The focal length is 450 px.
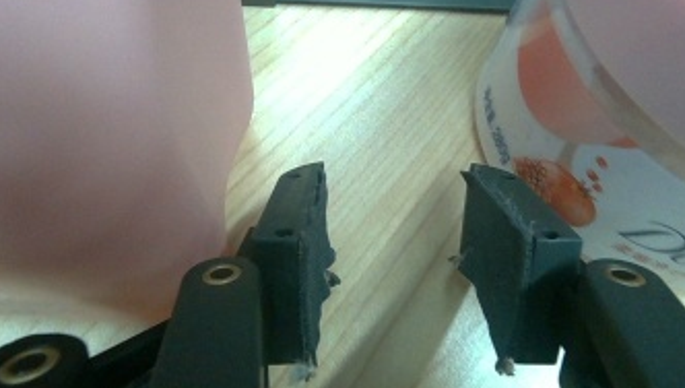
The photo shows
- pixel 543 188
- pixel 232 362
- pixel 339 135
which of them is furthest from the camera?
pixel 339 135

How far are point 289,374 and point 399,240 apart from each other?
0.040 metres

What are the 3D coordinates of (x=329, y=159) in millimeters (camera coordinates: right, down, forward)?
(-3, -9, 119)

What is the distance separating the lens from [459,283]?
0.109 meters

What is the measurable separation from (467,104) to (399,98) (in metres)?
0.020

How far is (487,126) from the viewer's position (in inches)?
4.53

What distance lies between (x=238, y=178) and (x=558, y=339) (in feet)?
0.265

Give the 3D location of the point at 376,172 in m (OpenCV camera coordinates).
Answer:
(0.009, -0.006, 0.119)

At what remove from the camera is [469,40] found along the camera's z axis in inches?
5.43

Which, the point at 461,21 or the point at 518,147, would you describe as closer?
the point at 518,147

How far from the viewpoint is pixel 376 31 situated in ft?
0.449

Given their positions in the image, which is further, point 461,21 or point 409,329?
point 461,21

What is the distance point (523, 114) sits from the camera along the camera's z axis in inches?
3.83

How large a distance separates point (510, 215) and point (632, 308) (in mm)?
22

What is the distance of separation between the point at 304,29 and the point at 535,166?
79 millimetres

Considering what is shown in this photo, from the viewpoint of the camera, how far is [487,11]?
0.468 ft

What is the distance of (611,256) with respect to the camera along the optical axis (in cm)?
10.0

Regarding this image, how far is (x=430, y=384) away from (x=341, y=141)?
0.210 ft

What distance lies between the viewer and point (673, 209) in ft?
0.256

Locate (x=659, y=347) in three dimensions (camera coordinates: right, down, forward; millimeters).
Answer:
(38, 18, 52)

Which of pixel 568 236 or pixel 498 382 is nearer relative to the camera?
pixel 568 236

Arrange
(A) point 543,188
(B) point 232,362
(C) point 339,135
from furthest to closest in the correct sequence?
1. (C) point 339,135
2. (A) point 543,188
3. (B) point 232,362

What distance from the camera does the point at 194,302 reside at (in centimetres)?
6.3
